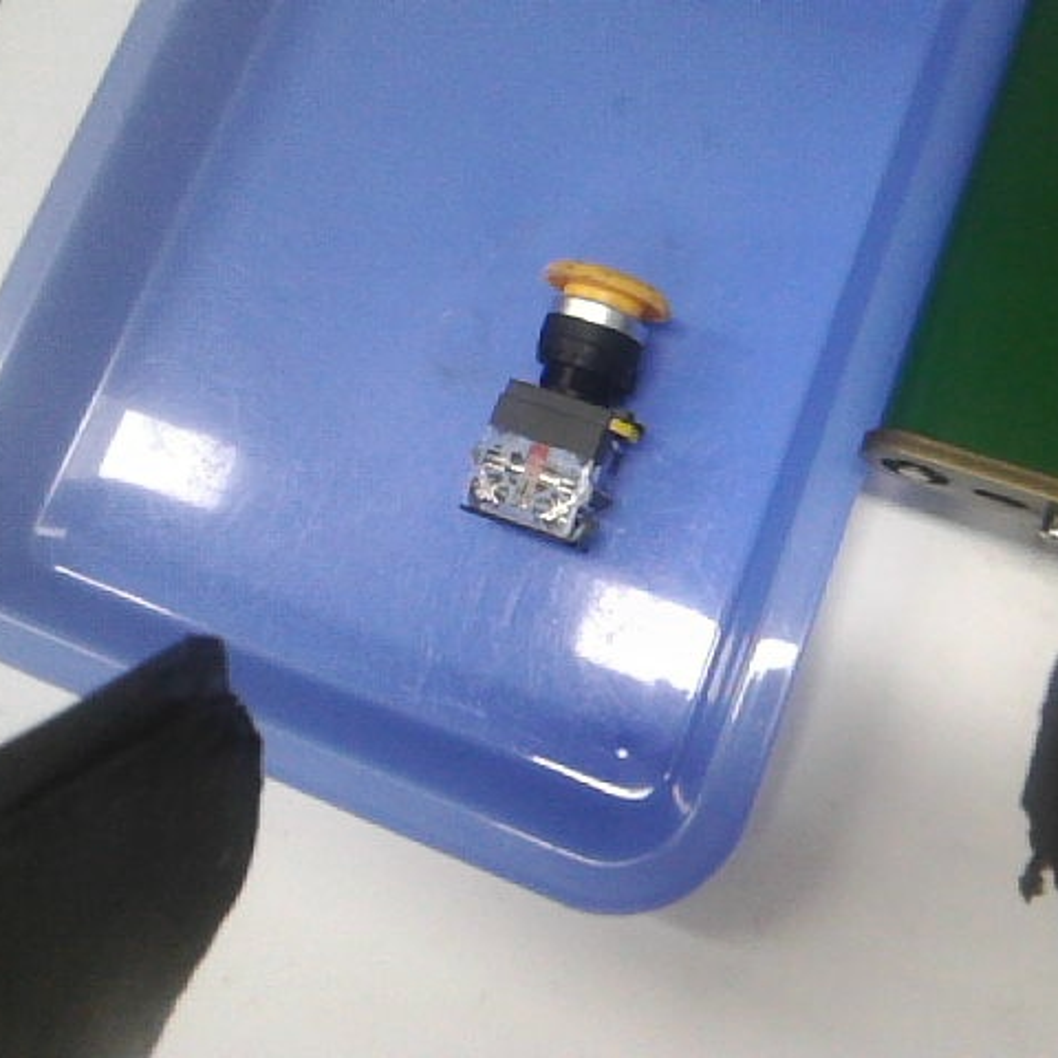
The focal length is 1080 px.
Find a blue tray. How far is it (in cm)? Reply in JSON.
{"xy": [270, 307], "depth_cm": 34.9}
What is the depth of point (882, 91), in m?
0.336
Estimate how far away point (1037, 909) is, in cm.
28.5
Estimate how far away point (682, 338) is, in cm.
33.0
